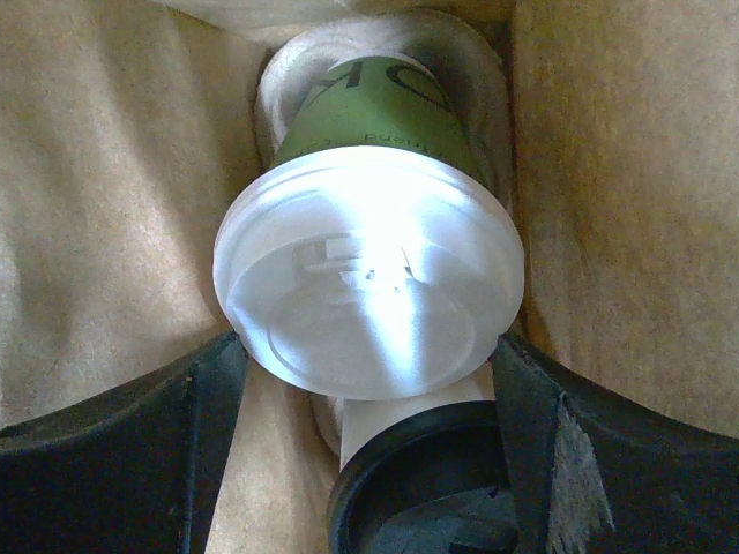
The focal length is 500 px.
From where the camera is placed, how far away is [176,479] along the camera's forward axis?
0.099 metres

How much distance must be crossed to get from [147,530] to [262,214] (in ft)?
0.232

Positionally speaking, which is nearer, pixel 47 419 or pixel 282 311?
pixel 47 419

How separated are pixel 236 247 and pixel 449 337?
62mm

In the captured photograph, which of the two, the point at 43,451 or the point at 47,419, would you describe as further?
the point at 47,419

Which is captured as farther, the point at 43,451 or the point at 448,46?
the point at 448,46

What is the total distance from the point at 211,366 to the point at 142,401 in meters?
0.029

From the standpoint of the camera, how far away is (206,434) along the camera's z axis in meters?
0.114

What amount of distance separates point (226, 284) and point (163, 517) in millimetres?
59

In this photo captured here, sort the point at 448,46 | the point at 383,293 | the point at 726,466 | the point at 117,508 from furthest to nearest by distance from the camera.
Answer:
the point at 448,46, the point at 383,293, the point at 117,508, the point at 726,466

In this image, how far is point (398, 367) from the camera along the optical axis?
146mm

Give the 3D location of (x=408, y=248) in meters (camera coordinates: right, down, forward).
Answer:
(0.010, -0.007, 0.121)

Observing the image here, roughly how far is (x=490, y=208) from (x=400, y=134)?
0.034 m

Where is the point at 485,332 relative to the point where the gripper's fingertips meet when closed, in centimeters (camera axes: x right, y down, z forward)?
(3.2, -0.4, -1.2)

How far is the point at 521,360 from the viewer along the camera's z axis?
116 mm

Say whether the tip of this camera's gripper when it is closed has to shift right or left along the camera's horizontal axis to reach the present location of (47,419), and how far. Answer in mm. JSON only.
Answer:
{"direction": "left", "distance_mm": 53}

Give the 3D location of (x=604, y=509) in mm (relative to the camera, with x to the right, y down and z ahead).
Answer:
(34, 34, 70)

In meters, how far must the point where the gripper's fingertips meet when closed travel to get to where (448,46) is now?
0.126

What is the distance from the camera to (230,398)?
0.433 ft

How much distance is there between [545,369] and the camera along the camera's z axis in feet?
0.347

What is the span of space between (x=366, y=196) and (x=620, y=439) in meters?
0.075

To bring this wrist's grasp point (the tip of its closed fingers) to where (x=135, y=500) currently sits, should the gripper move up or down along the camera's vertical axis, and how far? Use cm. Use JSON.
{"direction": "down", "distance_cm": 1.8}

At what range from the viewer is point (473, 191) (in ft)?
0.407

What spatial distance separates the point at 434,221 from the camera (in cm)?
12.0

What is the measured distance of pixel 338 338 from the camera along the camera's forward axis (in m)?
0.140

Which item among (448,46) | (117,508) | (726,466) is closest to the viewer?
(726,466)

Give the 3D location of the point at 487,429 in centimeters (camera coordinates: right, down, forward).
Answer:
(3.6, 4.6, 14.9)
